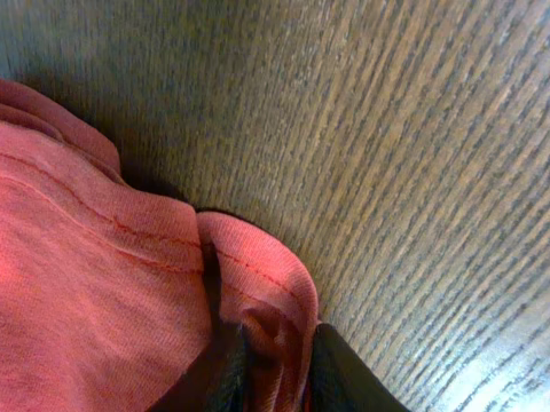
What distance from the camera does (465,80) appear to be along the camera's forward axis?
65 millimetres

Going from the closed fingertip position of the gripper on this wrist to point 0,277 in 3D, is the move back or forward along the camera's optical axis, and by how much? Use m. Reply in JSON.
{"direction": "forward", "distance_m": 0.019}

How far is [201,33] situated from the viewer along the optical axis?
76 mm

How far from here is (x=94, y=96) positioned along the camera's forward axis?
0.092 m

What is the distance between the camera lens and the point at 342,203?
83 millimetres

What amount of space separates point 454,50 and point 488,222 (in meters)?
0.035

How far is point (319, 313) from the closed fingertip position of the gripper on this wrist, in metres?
0.014

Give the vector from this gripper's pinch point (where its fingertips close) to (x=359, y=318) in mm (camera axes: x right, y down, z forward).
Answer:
(22, -5, 1)

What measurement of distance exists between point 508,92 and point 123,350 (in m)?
0.114

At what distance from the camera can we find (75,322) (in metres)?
0.114

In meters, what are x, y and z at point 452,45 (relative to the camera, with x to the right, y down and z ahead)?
(0.030, -0.028, 0.063)

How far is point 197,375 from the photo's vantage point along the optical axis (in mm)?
65

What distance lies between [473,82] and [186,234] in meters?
0.070

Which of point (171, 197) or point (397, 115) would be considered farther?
point (171, 197)

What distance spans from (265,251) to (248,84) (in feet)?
0.129

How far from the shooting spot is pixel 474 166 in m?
0.071

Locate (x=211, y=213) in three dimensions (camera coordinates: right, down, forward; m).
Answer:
(-0.016, 0.002, 0.094)

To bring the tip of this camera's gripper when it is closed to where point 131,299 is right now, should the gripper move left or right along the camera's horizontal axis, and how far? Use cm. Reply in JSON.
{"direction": "left", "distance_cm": 3.8}

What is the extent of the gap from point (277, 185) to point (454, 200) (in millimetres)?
38

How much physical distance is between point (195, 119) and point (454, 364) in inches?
3.46

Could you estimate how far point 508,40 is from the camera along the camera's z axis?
6.1cm

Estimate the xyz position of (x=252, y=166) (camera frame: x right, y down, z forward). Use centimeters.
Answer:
(-0.5, -0.9, 8.7)

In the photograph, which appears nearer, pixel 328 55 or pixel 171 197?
pixel 328 55

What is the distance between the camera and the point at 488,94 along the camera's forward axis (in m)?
0.065
